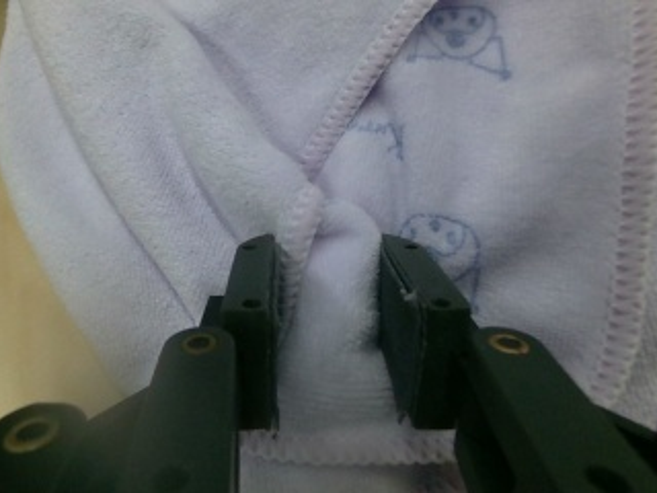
The photo places the spot at (x=95, y=298) at a depth of 11 centimetres.
Measured in 3D, the distance from the cloth at (x=329, y=298) to the spot at (x=522, y=157) is 5 centimetres.
The spot at (x=450, y=109) lies at roughly 12 centimetres from the camera.
Measured from the camera, the spot at (x=559, y=83) is 11 centimetres away.
